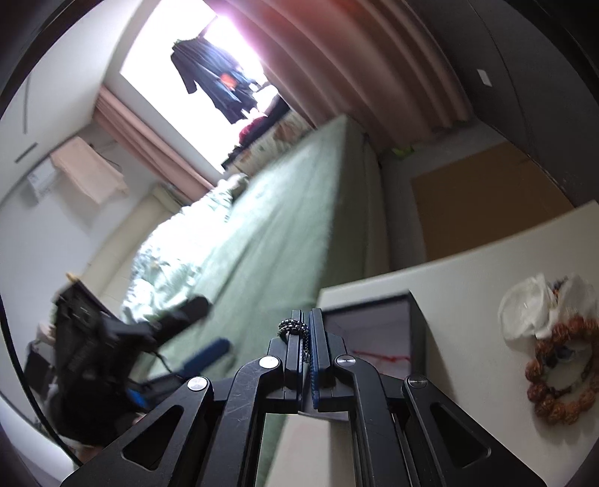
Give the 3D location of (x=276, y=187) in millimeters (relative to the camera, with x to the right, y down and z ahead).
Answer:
(-118, -317, 1005)

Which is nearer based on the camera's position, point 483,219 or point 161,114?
point 483,219

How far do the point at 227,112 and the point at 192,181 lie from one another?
736 mm

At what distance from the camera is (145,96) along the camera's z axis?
1.36 m

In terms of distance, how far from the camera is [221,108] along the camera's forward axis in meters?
1.64

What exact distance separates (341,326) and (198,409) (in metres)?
0.22

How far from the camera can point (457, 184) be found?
858mm

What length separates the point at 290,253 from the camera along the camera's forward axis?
20.04 inches

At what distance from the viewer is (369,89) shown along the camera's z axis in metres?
1.06

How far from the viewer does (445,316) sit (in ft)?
0.65

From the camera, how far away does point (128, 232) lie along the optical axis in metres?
1.76

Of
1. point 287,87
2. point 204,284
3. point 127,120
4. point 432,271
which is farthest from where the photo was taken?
point 127,120

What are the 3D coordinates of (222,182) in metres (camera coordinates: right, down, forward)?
(-0.669, -0.637, 1.785)

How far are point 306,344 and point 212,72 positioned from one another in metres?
2.24

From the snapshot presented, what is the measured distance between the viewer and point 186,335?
2.009 ft

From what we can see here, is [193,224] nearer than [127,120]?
Yes

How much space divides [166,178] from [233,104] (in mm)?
966
